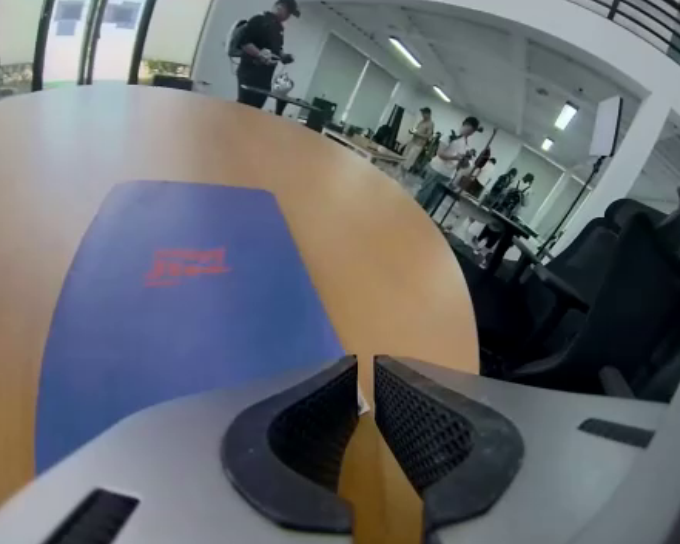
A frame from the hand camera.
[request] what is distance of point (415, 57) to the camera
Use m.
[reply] 3.221 m
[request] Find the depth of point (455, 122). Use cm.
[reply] 474.6 cm
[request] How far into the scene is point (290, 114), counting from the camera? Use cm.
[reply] 400.1 cm
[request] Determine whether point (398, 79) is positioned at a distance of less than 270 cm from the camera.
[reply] no
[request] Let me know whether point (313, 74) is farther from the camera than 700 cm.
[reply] no
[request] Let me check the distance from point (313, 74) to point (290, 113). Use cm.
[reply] 90.9 cm
